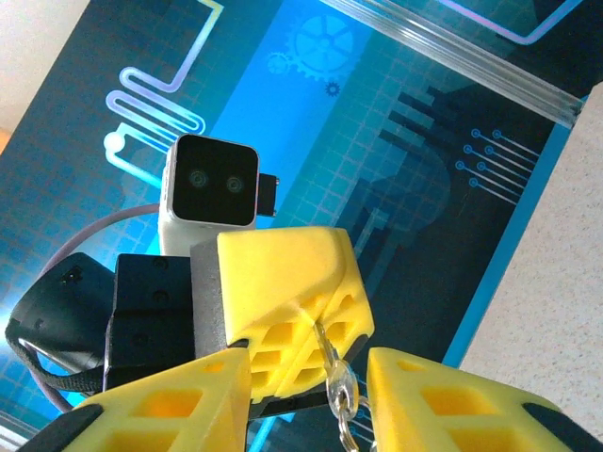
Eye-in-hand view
Q1. How far must I push the gripper forward so the fingertips line up with the key at (322, 341) (centimeters)? No need to be exact.
A1. 1

